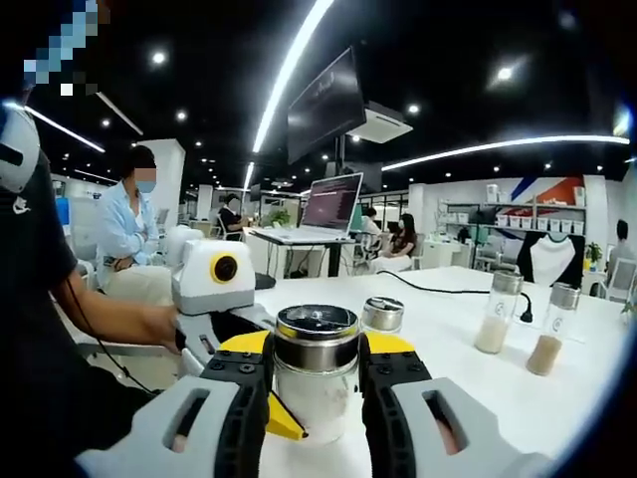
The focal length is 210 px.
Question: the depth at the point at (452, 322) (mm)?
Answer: About 355 mm.

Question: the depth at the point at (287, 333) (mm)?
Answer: About 96 mm.

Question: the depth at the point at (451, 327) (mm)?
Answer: About 331 mm.

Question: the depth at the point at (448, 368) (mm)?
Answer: About 200 mm.

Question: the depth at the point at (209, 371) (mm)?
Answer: About 65 mm.

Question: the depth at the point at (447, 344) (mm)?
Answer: About 269 mm.

